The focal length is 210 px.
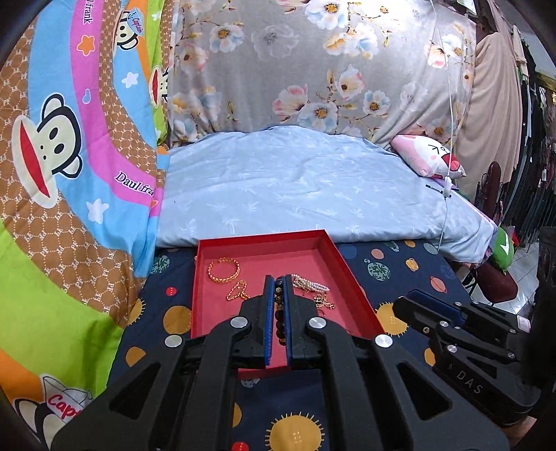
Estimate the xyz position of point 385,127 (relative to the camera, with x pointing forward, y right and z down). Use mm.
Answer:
(1022, 615, -561)

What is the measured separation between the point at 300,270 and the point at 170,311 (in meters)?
0.24

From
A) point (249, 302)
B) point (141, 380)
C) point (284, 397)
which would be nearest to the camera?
point (141, 380)

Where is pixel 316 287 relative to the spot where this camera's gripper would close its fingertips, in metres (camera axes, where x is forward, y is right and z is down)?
(0.209, 0.063, 0.068)

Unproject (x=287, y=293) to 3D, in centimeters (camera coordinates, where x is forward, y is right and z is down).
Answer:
(10.1, 0.4, 3.3)

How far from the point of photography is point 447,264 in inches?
16.04

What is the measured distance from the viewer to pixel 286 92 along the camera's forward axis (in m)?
0.92

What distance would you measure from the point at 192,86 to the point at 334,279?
1.05 m

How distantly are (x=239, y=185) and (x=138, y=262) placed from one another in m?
0.34

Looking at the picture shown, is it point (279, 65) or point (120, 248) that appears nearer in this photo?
point (120, 248)

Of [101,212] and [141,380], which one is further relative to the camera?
[101,212]

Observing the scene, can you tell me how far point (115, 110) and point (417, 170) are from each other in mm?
1255

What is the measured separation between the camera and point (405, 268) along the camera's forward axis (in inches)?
15.57

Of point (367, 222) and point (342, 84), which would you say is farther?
point (342, 84)

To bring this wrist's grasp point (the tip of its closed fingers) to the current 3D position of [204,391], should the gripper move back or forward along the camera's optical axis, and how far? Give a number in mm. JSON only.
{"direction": "back", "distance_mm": 86}

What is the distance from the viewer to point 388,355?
0.06 meters

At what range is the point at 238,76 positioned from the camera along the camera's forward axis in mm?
830

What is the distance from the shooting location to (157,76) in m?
0.62

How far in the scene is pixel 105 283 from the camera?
257 millimetres

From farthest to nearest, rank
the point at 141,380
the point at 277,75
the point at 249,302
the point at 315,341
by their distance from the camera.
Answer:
the point at 277,75 > the point at 249,302 > the point at 315,341 > the point at 141,380

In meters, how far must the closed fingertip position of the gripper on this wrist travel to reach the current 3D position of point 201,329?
0.21

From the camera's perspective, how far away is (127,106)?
1.497ft

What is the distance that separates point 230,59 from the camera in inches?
29.98

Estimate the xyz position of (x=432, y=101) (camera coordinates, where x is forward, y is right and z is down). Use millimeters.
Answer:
(825, 883, -710)

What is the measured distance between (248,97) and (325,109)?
407 mm

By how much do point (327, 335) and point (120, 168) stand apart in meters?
0.58

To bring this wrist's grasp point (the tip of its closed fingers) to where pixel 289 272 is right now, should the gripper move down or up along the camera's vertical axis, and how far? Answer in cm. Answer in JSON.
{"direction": "down", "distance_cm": 5.1}
